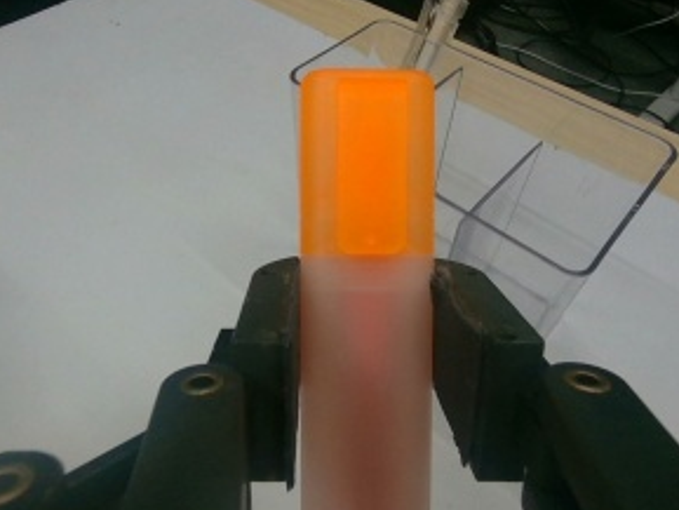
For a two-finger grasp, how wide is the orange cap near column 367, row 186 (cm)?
around 2.2 centimeters
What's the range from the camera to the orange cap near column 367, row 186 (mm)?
around 83 millimeters
